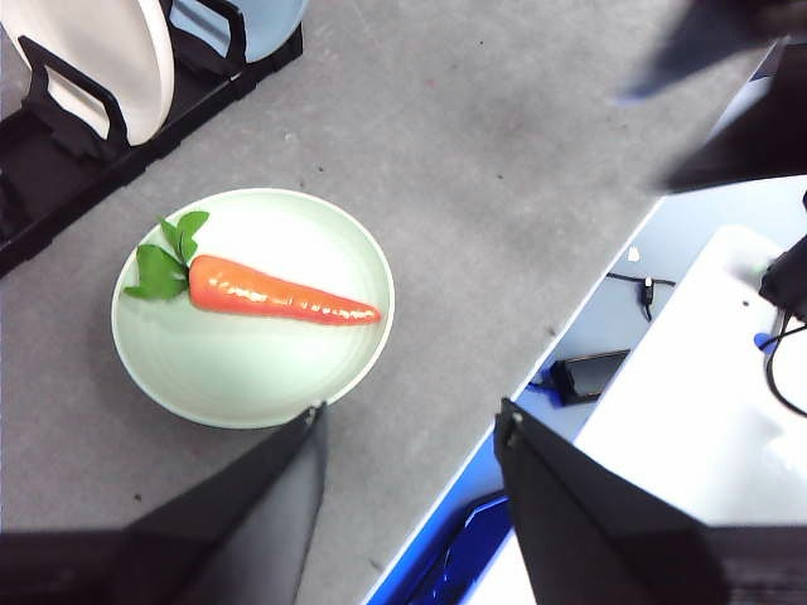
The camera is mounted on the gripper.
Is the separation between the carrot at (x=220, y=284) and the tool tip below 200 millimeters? no
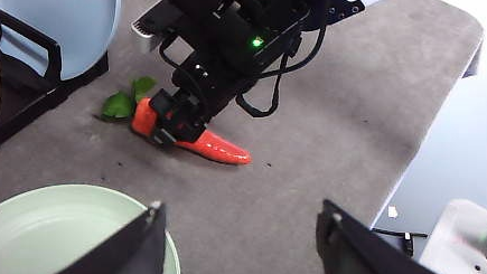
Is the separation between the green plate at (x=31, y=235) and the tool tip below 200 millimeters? no
